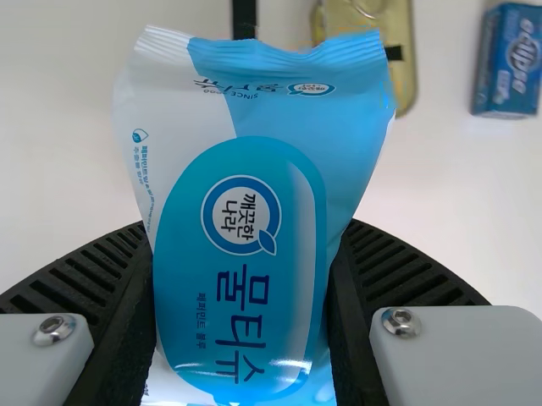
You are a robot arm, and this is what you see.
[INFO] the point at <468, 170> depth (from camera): 269 mm
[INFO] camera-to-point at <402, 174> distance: 265 mm
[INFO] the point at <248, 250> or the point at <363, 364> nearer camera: The point at <363, 364>
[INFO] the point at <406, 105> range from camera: 214 mm
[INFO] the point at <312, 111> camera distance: 85 mm
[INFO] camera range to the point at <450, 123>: 263 mm
